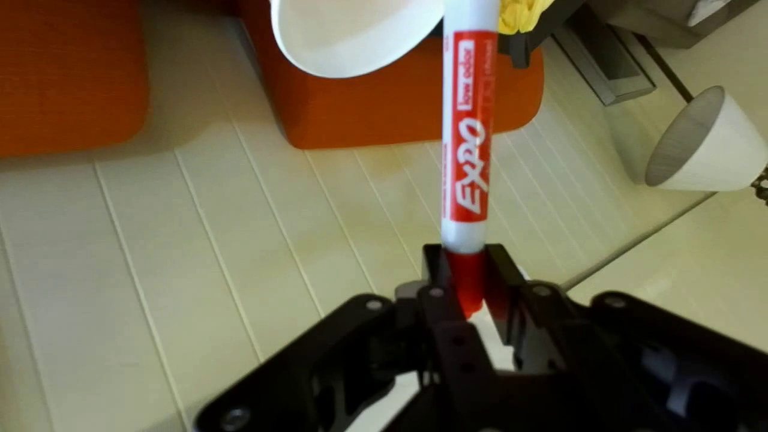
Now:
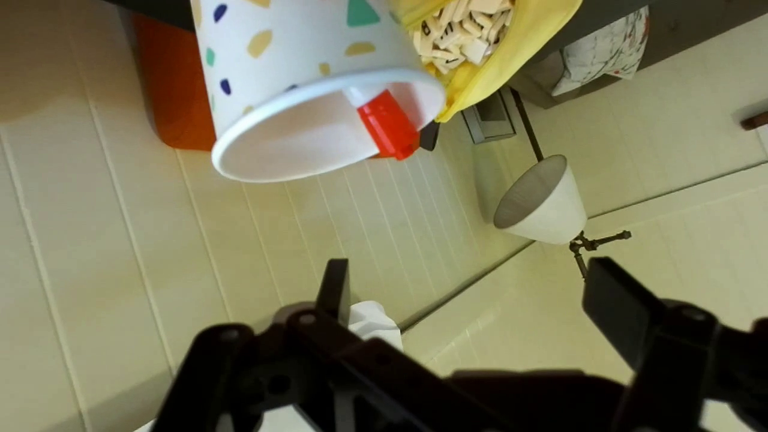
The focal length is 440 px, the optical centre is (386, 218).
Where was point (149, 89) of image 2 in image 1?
[275, 105]
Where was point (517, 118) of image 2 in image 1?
[653, 67]
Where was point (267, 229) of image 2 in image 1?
[394, 209]
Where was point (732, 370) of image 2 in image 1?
on the gripper
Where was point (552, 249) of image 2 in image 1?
[732, 200]
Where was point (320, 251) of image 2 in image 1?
hidden
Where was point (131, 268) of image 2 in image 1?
[284, 250]
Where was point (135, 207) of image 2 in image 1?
[280, 201]
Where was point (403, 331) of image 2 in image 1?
hidden
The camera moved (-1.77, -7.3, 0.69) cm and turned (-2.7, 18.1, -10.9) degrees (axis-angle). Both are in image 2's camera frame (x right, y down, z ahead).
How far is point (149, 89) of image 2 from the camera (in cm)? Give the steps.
In image 1: (275, 105)
Lens distortion: small
Corrected for the turn = (275, 105) rotated by (2.7, -18.1, 10.9) degrees = (137, 29)
Shift in y = 29 - 89 = -60 px
Pixels from centre = 29 - 218 = -189 px
Depth = (focal length * move down - pixels from centre * move ahead) / shift = (440 * (-7.3) - (-189) * 0.69) / (-60) = (-3212 - (-130.41)) / (-60) = -3081.59 / (-60) = 51.4 cm
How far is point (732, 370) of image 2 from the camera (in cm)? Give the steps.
In image 1: it moves with the camera, so can't triangulate
Depth by eye ~ 11.2 cm
